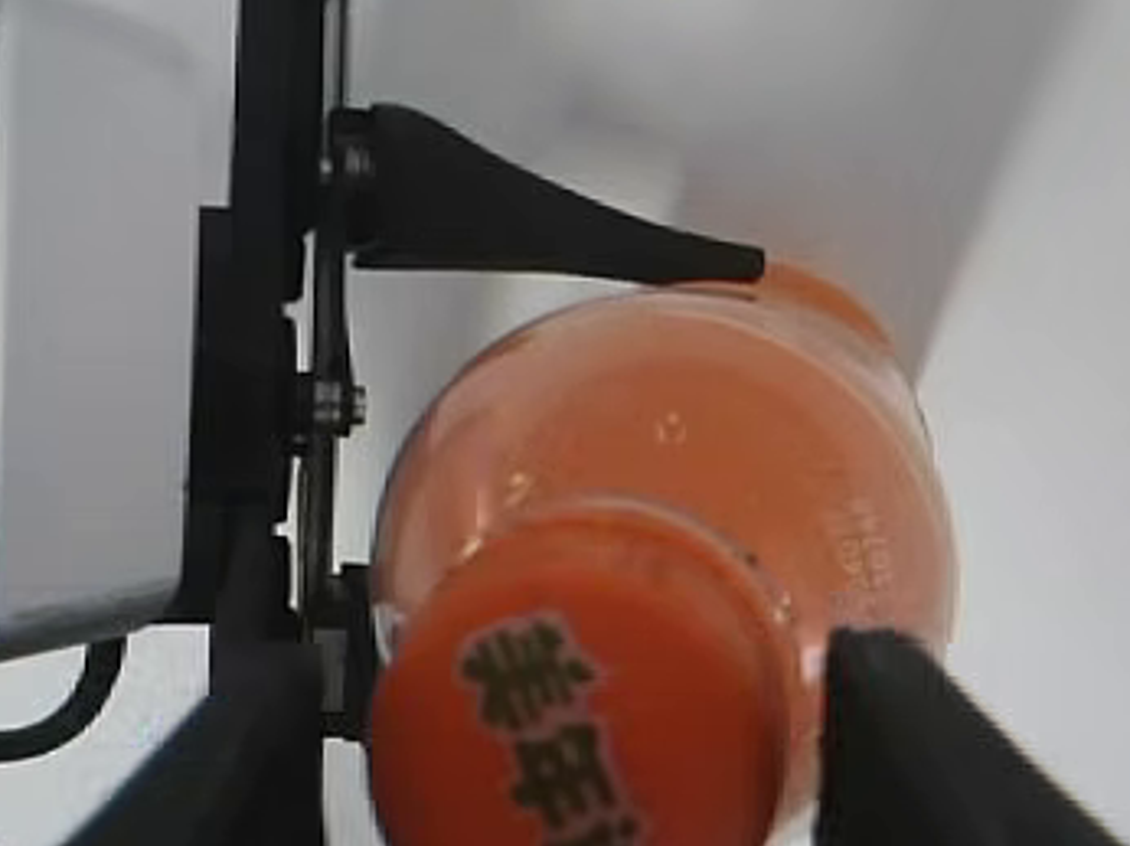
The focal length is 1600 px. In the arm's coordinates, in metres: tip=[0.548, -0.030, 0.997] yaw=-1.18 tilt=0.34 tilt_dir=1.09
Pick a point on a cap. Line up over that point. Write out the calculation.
Cap: at (576, 775)
Where the gripper would land: (573, 763)
Error right in the picture ≈ 0.002 m
Error up in the picture ≈ 0.005 m
Picture right, in the arm's axes = (cos(yaw), sin(yaw)) = (cos(-1.18), sin(-1.18)) = (0.381, -0.925)
Picture up, in the arm's axes = (-sin(yaw), cos(yaw)) = (0.925, 0.381)
Move = error right × picture right + error up × picture up = 0.002 × (0.381, -0.925) + 0.005 × (0.925, 0.381) = (0.005, 0.000) m
Target = tip + move = (0.548, -0.030) + (0.005, 0.000) = (0.553, -0.030) m
Length of the move = √(0.005² + 0.000²) = 0.005 m
Lined up to begin with (within 0.02 m)? 0.005 < 0.02, so yes
